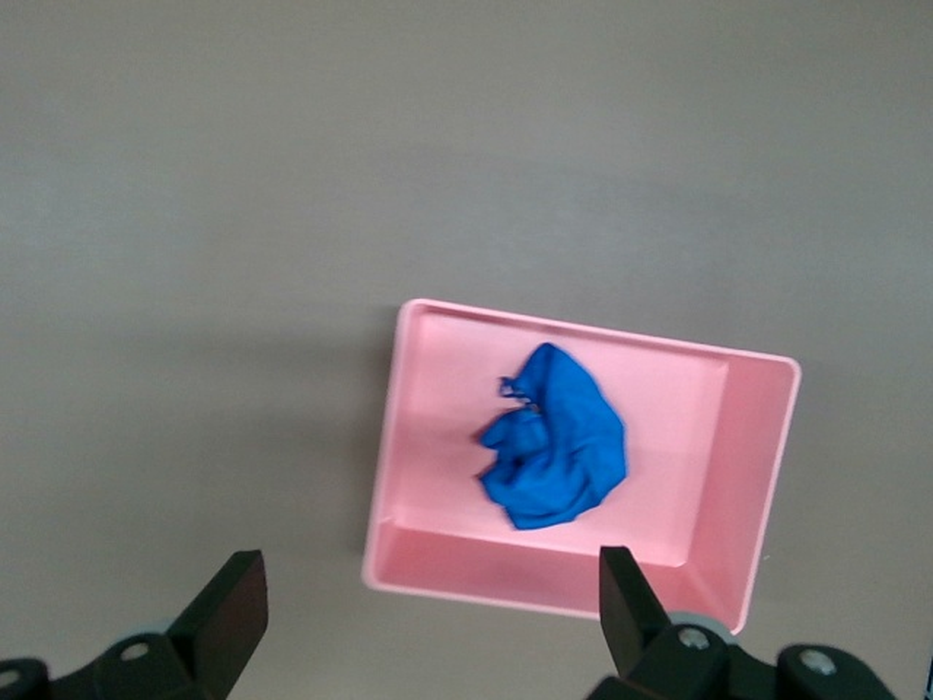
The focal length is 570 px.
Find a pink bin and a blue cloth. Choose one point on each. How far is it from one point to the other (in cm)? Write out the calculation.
Pink bin: at (704, 409), depth ≈ 55.5 cm
Blue cloth: at (559, 445), depth ≈ 52.2 cm
Offset in the image plane ≈ 15.3 cm
Depth offset = 55.5 − 52.2 = 3.3 cm
Distance = √(offset in the image plane² + depth offset²) = √(15.3² + 3.3²) = 15.7 cm
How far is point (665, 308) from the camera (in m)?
0.547
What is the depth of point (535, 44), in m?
0.516
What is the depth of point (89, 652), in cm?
57.9
